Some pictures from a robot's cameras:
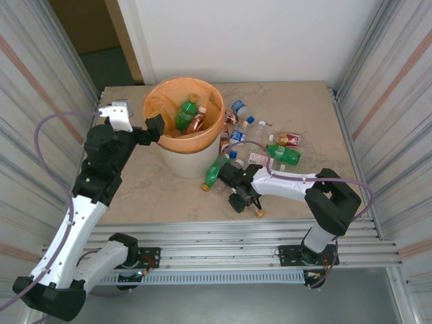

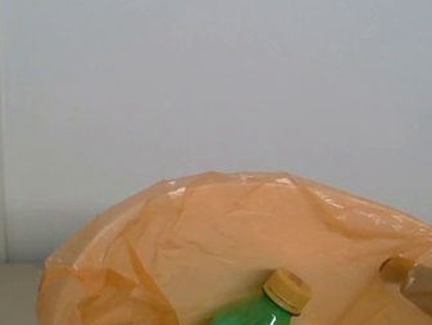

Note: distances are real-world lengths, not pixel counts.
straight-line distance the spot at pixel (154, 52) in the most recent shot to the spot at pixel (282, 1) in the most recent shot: 16.1 centimeters
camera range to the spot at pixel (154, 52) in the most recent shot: 59.3 centimeters
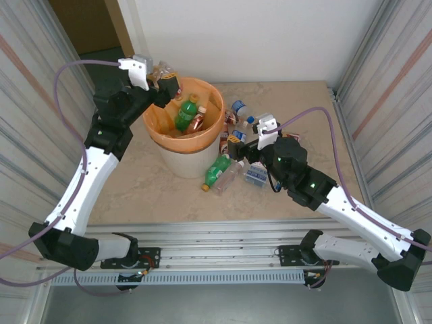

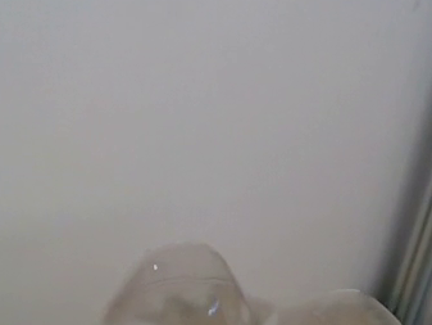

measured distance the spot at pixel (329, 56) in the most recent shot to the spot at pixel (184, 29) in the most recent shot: 23.4 centimeters
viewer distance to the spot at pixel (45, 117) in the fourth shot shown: 51.9 centimeters
